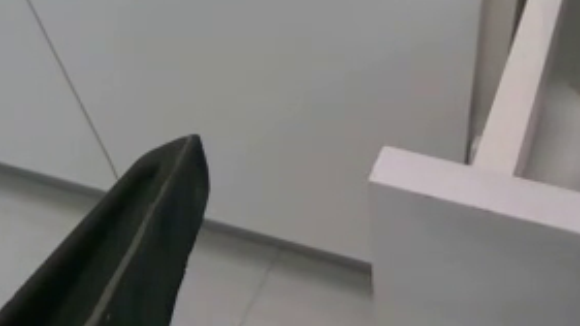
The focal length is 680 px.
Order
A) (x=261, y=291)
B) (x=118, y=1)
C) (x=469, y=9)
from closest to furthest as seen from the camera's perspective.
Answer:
(x=469, y=9), (x=118, y=1), (x=261, y=291)

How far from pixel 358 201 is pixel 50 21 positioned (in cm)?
29.0

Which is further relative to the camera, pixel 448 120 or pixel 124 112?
pixel 124 112

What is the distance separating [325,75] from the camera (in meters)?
0.507

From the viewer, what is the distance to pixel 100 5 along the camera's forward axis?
1.816 ft

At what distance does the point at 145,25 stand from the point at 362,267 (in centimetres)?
34.5

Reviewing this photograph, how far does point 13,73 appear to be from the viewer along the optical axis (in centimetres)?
66.9

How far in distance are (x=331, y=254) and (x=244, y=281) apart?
0.097m

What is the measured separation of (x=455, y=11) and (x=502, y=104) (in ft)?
0.472

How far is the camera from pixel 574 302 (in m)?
0.233

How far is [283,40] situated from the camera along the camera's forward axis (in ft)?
1.636

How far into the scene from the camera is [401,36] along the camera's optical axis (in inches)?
17.85

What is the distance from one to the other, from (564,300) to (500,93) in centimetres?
10.5

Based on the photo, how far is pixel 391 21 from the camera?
449mm

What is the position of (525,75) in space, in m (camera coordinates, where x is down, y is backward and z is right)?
(-0.042, -0.307, 0.110)

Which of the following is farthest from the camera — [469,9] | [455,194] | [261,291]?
[261,291]

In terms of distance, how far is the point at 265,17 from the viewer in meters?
0.491

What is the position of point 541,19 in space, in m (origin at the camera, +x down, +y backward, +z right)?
(-0.073, -0.330, 0.127)

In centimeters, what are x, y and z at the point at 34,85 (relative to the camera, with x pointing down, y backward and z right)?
(-7.0, -66.9, -22.9)

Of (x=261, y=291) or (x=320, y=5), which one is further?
(x=261, y=291)

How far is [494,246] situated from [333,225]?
1.347 feet

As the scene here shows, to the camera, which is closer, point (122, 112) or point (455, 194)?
point (455, 194)

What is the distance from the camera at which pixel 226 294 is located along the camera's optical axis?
0.744 metres
